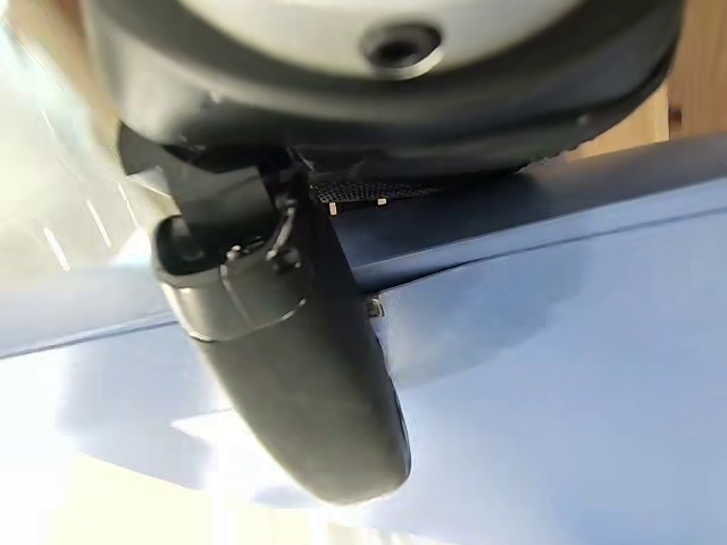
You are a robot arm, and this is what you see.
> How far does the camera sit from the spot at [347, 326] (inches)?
2.7
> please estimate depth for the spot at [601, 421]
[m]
0.125
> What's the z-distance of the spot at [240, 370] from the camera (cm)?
6.7
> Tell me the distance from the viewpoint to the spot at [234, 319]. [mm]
61
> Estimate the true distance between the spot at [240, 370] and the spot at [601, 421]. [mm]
130
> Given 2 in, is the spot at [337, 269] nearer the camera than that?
no
